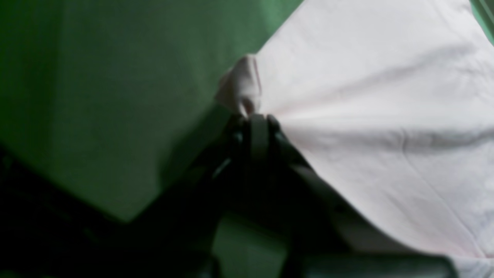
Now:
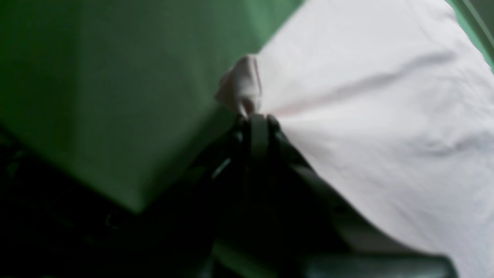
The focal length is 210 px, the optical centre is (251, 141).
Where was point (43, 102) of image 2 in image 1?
[18, 95]
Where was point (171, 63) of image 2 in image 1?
[166, 51]
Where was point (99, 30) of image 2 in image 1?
[83, 11]
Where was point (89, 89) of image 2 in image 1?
[71, 79]
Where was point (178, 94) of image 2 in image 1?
[174, 86]
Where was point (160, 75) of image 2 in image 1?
[153, 64]
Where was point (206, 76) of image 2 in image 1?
[205, 66]
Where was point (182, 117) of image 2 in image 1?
[178, 112]
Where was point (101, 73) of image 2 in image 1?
[85, 61]
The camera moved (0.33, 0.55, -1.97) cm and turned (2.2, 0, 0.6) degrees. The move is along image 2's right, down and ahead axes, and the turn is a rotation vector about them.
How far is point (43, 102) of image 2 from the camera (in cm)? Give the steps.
In image 1: (18, 95)
Lens distortion: too large to triangulate
Depth ≈ 15.0 cm
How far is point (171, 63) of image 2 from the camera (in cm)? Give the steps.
In image 1: (166, 51)
Lens distortion: small
Corrected for the turn = (166, 51) rotated by (-2.2, 0, -0.6) degrees = (166, 61)
Shift in x = 166 - 171 = -5 px, too small to triangulate
Depth ≈ 18.9 cm
